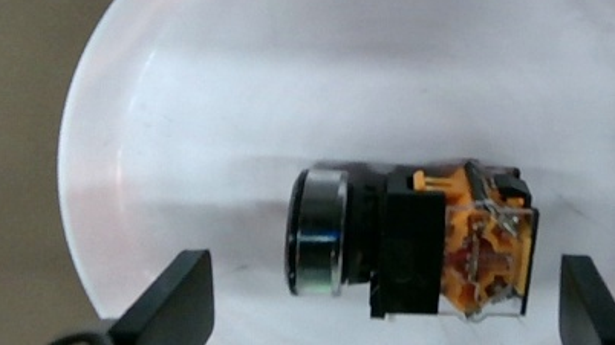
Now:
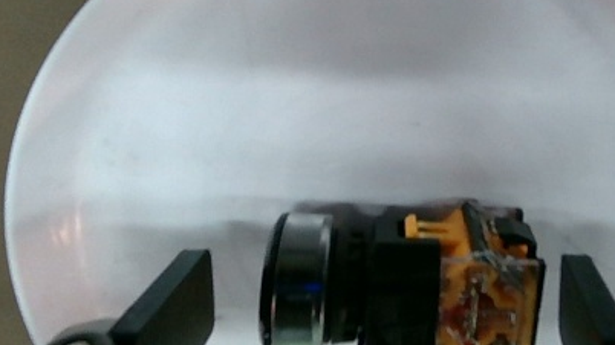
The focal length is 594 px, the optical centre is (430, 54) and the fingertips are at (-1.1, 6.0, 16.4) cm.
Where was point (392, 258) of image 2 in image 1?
[402, 208]
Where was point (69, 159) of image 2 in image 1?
[112, 122]
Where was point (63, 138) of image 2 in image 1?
[108, 103]
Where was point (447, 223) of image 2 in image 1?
[451, 179]
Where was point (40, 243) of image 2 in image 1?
[88, 200]
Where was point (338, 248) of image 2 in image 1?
[354, 200]
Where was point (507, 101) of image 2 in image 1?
[506, 70]
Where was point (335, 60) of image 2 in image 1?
[351, 32]
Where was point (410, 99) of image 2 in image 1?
[419, 68]
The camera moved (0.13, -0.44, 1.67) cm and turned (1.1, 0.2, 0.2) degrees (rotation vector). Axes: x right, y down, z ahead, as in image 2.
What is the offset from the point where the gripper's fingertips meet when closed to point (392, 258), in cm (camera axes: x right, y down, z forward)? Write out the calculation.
Match in image 1: (402, 208)
Lens distortion: small
Corrected for the turn = (402, 208) rotated by (-1.1, -0.2, -0.2) degrees = (400, 220)
Shift in y = 220 − 258 = -38 px
Pixels from centre = 220 − 54 = 166 px
Depth = (focal length × move down − pixels from centre × move ahead) ÷ shift = (594 × (-0.44) − 166 × 1.67) ÷ (-38) = (-261.36 − 277.22) ÷ (-38) = -538.58 ÷ (-38) = 14.2 cm
Right of the camera = (x − centre x) × depth ÷ focal length = (392 − 430) × 14.2 ÷ 594 = -0.9 cm
Down from the camera = (y − centre y) × depth ÷ focal length = (258 − 54) × 14.2 ÷ 594 = 4.9 cm
Offset = (right, down, depth) − fingertips = (-0.9, 4.9, 14.2) − (-1.1, 6.0, 16.4) = (0.2, -1.1, -2.2) cm
Is that point where the fingertips would close? maybe
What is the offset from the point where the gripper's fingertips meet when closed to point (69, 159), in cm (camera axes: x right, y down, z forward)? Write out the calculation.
Match in image 1: (112, 122)
Lens distortion: small
Corrected for the turn = (112, 122) rotated by (-1.1, -0.2, -0.2) degrees = (109, 135)
Shift in x = 109 − 69 = 40 px
Pixels from centre = 109 − 430 = -321 px
Depth = (focal length × move right − pixels from centre × move ahead) ÷ shift = (594 × 0.13 − (-321) × 1.67) ÷ 40 = (77.22 − (-536.07)) ÷ 40 = 613.29 ÷ 40 = 15.3 cm
Right of the camera = (x − centre x) × depth ÷ focal length = (69 − 430) × 15.3 ÷ 594 = -9.3 cm
Down from the camera = (y − centre y) × depth ÷ focal length = (159 − 54) × 15.3 ÷ 594 = 2.7 cm
Offset = (right, down, depth) − fingertips = (-9.3, 2.7, 15.3) − (-1.1, 6.0, 16.4) = (-8.2, -3.3, -1.1) cm
Is that point where the fingertips would close? no
